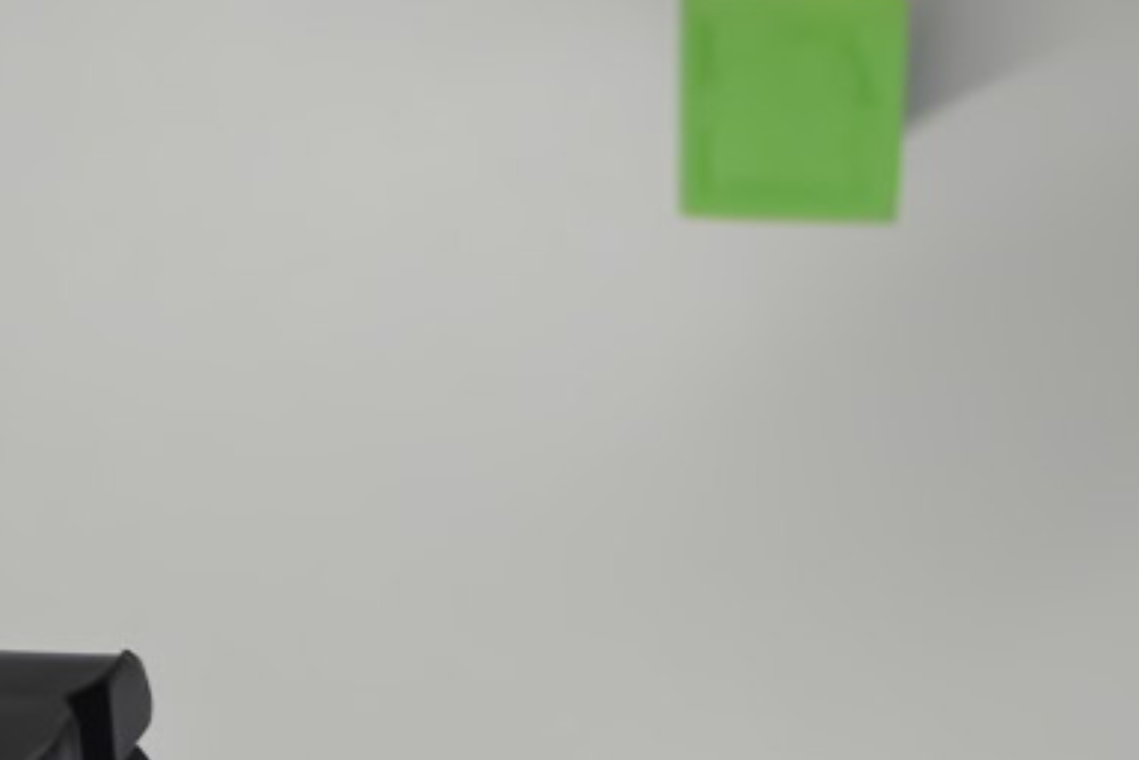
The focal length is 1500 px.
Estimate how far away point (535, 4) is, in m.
0.453
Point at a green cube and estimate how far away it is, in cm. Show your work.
Location: (793, 54)
Endpoints: (684, 93), (903, 98)
Apparent size = sqrt((903 - 684)^2 + (98 - 93)^2) = 219 px
Actual size: about 5.2 cm
Distance = focal length * actual size / apparent size = 1500 * 5.2 / 219 = 35.6 cm
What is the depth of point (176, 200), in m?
0.471
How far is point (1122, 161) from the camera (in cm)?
46.6
